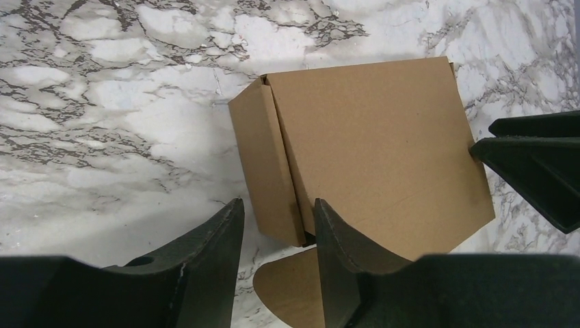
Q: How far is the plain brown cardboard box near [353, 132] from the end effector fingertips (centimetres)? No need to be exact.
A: 6 centimetres.
